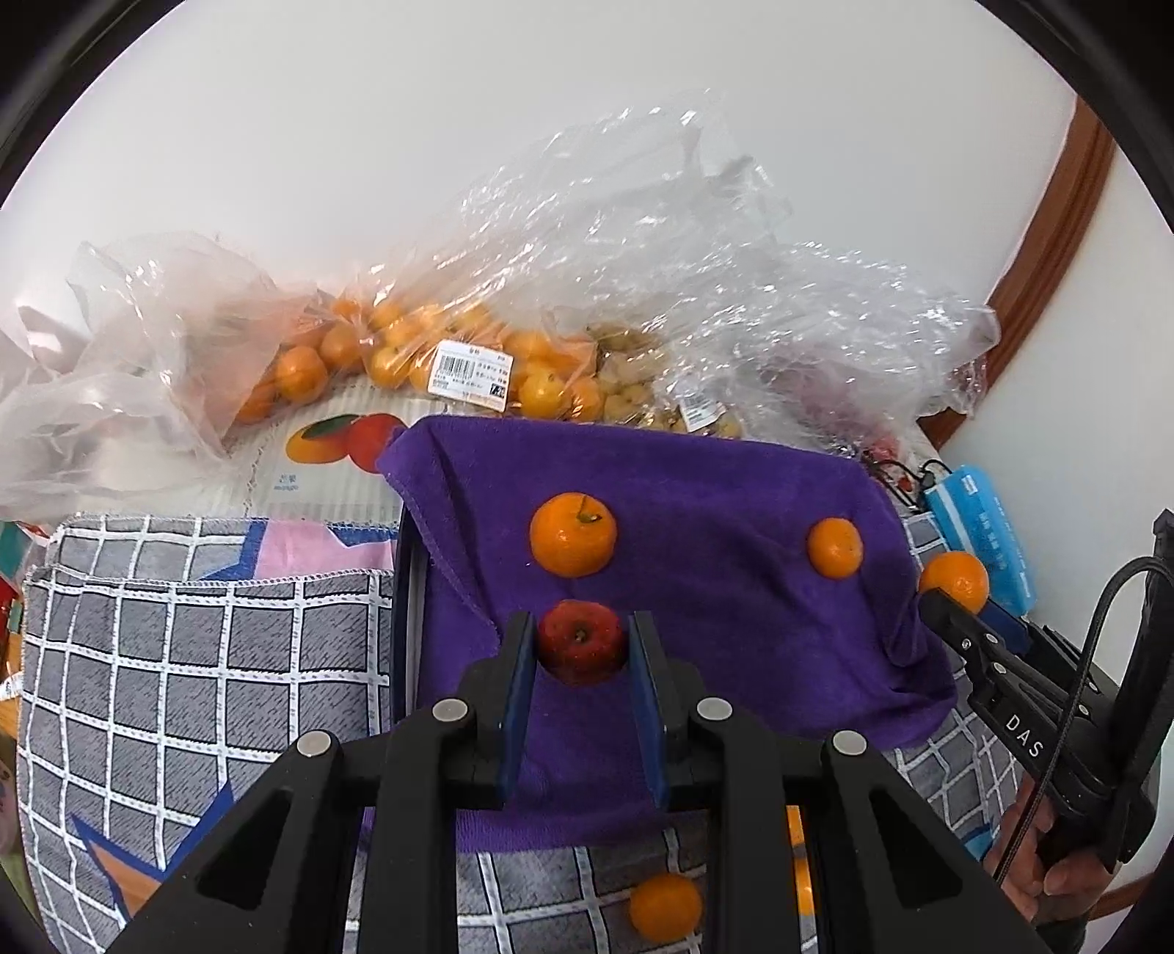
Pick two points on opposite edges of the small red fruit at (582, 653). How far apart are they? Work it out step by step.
Physical size ≈ 2.2 cm
Endpoints: (582, 601), (582, 685)
Apparent size = 685 - 601 = 84 px
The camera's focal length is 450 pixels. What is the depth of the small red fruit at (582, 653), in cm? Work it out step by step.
Depth = focal length · physical size / apparent size = 450 · 2.2 / 84 = 11.8 cm
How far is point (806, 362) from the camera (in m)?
0.267
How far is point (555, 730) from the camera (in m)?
0.186
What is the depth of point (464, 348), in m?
0.274
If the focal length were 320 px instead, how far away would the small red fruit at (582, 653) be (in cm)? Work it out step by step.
Depth = focal length · physical size / apparent size = 320 · 2.2 / 84 = 8.4 cm
